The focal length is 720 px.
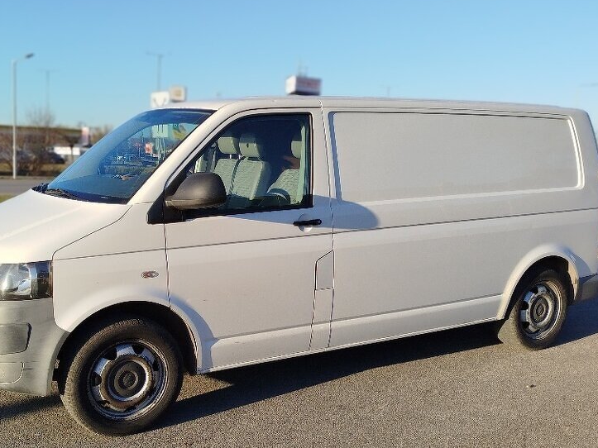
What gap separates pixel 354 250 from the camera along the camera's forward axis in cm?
515

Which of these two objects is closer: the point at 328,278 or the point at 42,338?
the point at 42,338

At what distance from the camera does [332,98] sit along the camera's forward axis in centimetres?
527

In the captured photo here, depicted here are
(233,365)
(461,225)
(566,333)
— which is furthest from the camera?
(566,333)

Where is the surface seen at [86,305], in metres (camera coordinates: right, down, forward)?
(-1.26, 0.48, 4.16)

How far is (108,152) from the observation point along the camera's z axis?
520 centimetres

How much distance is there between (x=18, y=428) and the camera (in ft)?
14.5

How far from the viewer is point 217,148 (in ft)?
15.6

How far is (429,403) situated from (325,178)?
1753 mm

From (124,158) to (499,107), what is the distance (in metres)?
3.19

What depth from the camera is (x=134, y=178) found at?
15.1 ft

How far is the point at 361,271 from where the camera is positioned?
5220 mm

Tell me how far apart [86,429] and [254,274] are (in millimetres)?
1465

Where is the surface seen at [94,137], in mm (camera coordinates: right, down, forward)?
(-21055, -8912, 73585)

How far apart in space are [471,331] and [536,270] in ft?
3.30

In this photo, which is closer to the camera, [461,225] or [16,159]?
[461,225]

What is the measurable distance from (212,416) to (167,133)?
1.94 m

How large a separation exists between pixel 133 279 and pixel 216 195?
28.2 inches

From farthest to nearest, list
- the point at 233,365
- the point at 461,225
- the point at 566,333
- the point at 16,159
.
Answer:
the point at 16,159
the point at 566,333
the point at 461,225
the point at 233,365

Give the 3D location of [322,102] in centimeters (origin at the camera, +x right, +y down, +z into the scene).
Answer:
(16, -85, 520)

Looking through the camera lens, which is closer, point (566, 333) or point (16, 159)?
point (566, 333)

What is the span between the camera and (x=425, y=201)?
5589mm

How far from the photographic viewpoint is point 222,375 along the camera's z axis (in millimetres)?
5607
